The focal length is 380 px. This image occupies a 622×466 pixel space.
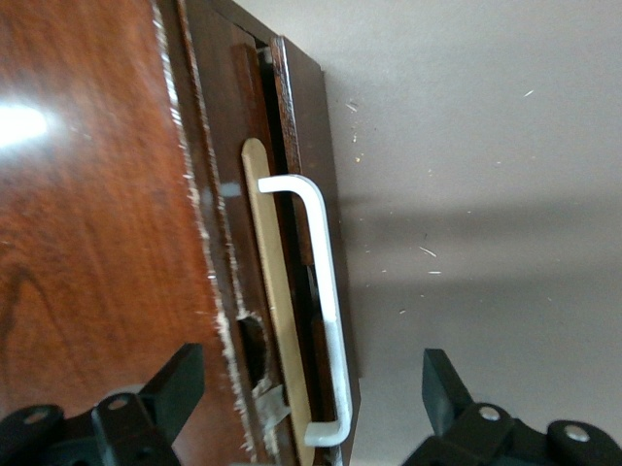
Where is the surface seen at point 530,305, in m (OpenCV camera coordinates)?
(0.192, 0.061, 0.333)

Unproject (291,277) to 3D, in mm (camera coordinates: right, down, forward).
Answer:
(-13, 23, 216)

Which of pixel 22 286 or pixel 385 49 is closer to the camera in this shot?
pixel 22 286

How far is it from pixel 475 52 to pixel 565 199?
13.8 cm

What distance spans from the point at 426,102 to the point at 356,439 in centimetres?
35.4

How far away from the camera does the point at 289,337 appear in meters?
0.205

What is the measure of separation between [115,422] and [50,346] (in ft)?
0.385

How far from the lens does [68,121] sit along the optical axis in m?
0.153

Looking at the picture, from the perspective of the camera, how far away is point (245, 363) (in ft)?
0.567

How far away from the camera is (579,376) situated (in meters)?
0.339

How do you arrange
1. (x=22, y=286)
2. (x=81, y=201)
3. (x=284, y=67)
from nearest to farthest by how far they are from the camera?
(x=81, y=201) → (x=22, y=286) → (x=284, y=67)

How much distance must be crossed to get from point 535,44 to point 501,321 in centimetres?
23.1

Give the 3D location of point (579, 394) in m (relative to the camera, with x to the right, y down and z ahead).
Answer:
(0.244, 0.145, 0.343)

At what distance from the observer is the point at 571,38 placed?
10.81 inches

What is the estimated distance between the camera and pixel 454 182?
320mm

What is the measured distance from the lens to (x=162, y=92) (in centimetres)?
14.0

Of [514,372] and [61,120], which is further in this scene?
[514,372]

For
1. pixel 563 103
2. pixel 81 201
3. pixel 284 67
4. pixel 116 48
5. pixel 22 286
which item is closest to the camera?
pixel 116 48

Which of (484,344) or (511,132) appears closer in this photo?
(511,132)

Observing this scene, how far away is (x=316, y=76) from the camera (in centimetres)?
29.4

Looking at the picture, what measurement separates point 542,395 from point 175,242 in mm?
366

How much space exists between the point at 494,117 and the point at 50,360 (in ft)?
1.117

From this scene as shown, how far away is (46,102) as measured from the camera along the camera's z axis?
15.3cm
